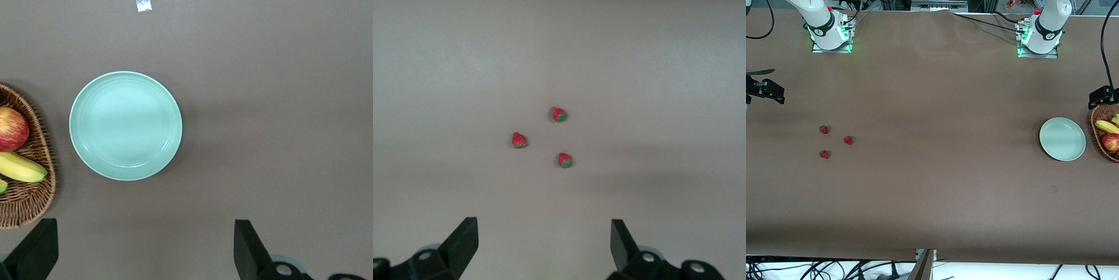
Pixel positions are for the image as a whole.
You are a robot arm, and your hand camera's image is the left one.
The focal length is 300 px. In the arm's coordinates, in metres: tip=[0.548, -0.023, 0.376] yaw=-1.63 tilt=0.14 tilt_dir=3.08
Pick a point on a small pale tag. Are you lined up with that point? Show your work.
Small pale tag: pixel (144, 2)
Going straight down, the gripper lands at: (159, 99)
Gap right in the image ≈ -0.024 m
Gap up in the image ≈ 0.164 m
Image right, in the arm's axes = (cos(yaw), sin(yaw)) = (cos(-1.63), sin(-1.63)) = (-0.059, -0.998)
Image up, in the arm's axes = (-sin(yaw), cos(yaw)) = (0.998, -0.059)
Move = gap right × image right + gap up × image up = -0.024 × (-0.059, -0.998) + 0.164 × (0.998, -0.059) = (0.165, 0.014) m
New position = tip + move = (0.548, -0.023) + (0.165, 0.014) = (0.713, -0.009) m
Distance to move = √(0.165² + 0.014²) = 0.166 m
Lined up (within 0.02 m)? 0.166 ≥ 0.02, so no
